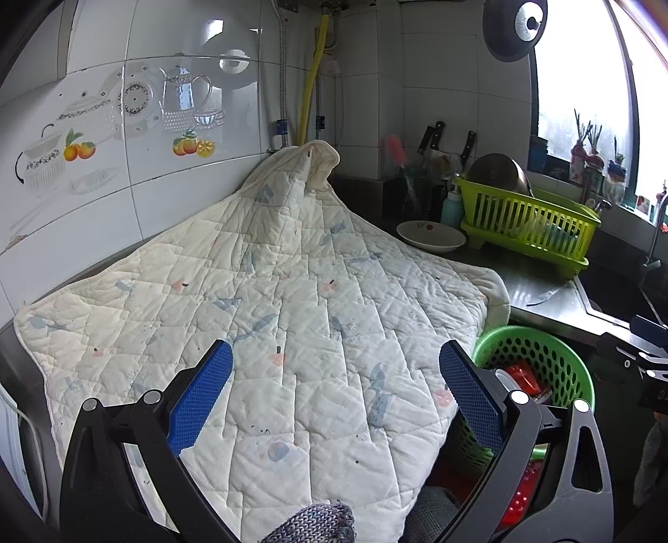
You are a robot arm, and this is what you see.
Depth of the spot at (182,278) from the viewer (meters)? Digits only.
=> 0.428
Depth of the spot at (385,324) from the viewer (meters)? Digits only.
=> 0.370
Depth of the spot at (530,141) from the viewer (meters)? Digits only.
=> 0.622
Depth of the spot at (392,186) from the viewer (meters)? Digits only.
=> 0.794
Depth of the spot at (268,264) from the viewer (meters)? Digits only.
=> 0.512
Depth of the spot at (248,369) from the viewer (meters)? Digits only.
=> 0.293
